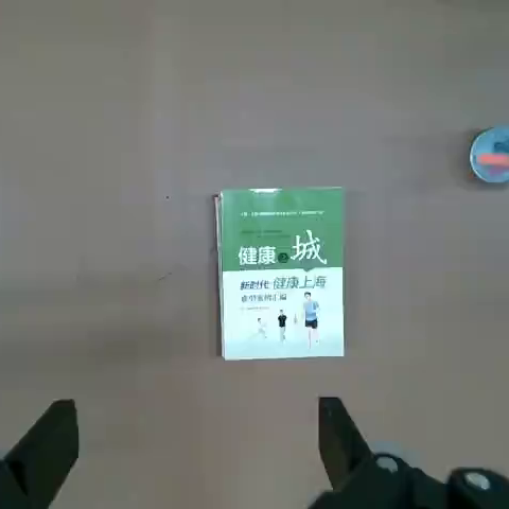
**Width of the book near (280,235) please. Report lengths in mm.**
176 millimetres.

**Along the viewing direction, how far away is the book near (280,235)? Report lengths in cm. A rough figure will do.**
57 centimetres.

